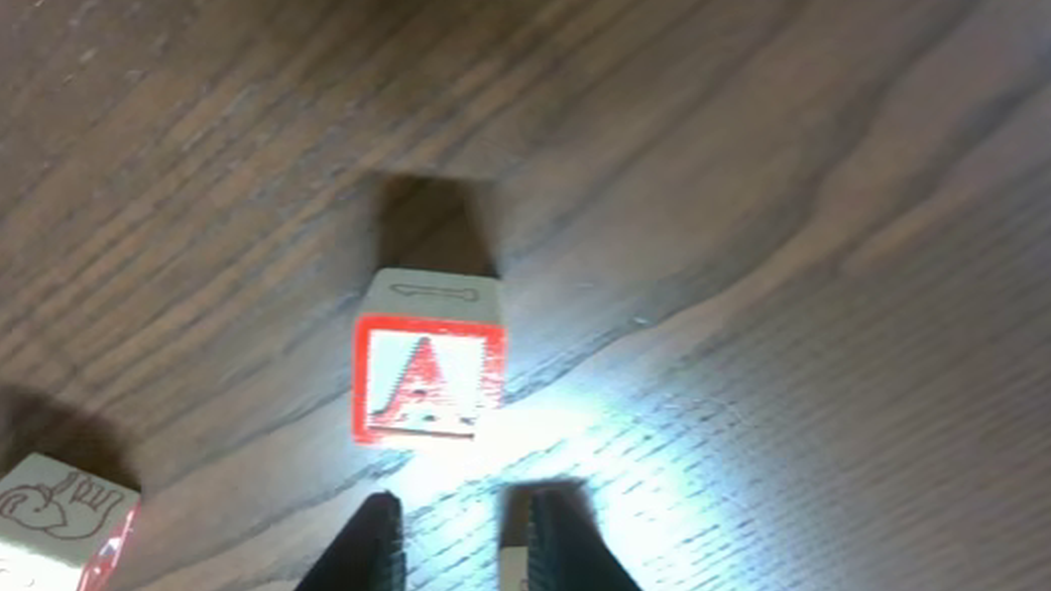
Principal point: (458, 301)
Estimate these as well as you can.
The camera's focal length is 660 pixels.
What are the camera-frame x, y, z coordinates of the cow drawing, in m? The axes are x right, y down, z forward.
Answer:
(-0.098, 0.052, 0.162)
